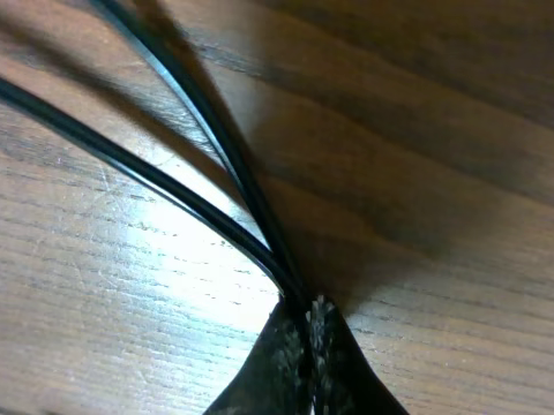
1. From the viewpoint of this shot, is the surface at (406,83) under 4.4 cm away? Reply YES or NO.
NO
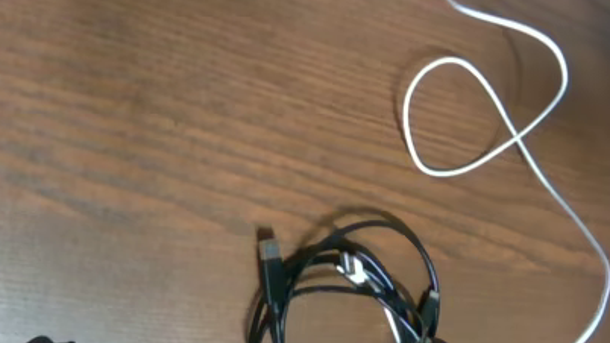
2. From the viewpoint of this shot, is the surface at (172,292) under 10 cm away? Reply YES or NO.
NO
